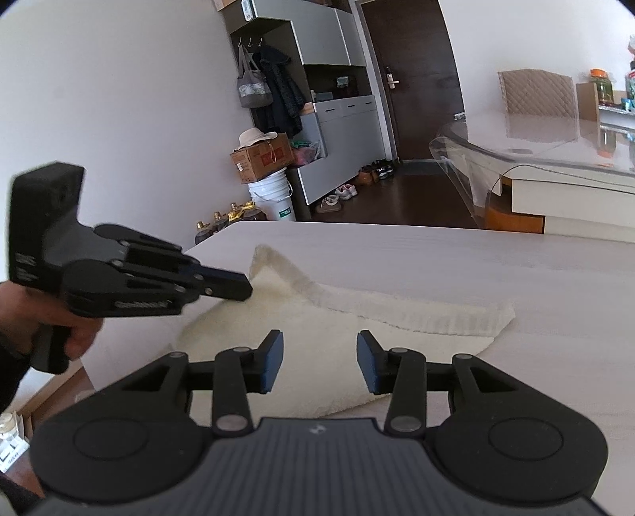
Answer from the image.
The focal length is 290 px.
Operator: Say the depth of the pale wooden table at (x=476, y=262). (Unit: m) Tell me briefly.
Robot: The pale wooden table at (x=476, y=262) is at a depth of 0.28 metres.
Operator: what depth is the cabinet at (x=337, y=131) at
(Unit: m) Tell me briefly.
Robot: The z-distance from the camera to the cabinet at (x=337, y=131) is 2.55 metres.
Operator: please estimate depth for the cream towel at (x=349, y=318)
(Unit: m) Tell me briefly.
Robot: Measured from the camera, the cream towel at (x=349, y=318) is 0.25 metres away.
